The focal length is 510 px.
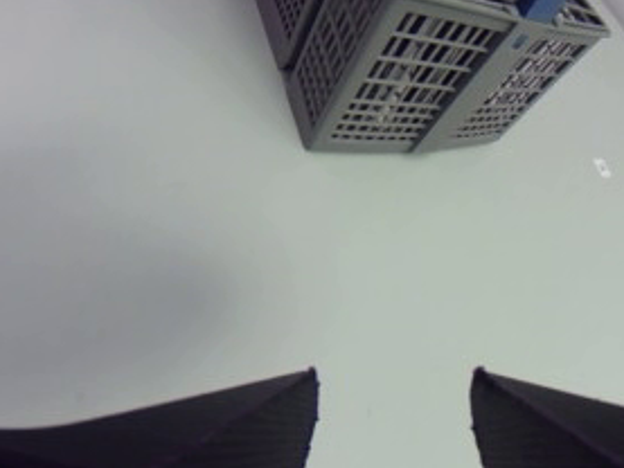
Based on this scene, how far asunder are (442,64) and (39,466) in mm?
230

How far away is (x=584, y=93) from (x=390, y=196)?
0.28 metres

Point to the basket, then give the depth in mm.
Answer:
[404,59], 221 mm

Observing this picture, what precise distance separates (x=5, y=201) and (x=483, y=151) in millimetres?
289

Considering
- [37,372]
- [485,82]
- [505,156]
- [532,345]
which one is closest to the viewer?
[37,372]

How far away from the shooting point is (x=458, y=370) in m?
0.24

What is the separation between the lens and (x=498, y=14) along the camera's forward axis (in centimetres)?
19.7

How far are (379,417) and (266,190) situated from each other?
12.5cm

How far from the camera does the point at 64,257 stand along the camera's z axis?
0.699ft

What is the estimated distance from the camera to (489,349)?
10.07 inches

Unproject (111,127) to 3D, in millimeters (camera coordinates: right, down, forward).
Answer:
(-107, -55, 251)

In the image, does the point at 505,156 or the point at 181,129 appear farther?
the point at 505,156

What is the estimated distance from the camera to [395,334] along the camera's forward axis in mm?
244

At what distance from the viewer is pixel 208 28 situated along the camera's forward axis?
30.6cm

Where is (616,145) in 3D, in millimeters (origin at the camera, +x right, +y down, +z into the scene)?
(270, -83, 398)

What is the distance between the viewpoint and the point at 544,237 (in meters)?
0.31

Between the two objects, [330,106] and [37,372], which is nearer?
[37,372]

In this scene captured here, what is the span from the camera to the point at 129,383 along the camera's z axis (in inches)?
7.77
